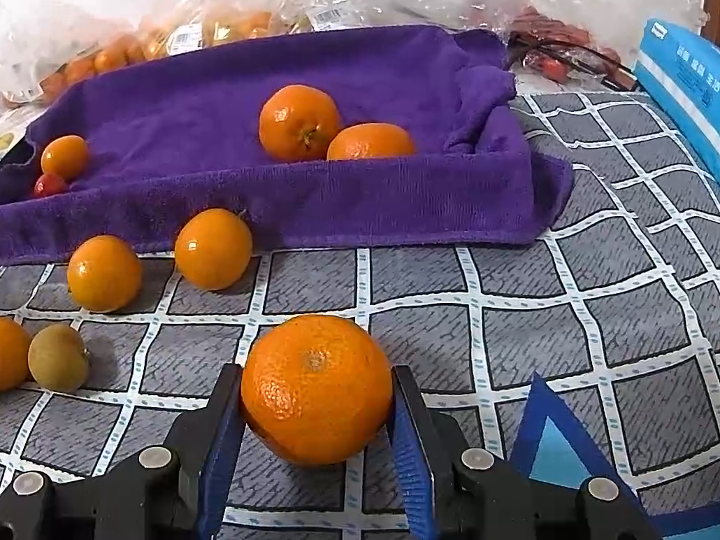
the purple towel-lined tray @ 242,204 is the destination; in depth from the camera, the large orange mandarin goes farther
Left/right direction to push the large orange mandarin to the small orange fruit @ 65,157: left.
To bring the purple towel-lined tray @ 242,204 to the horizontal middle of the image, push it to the right.
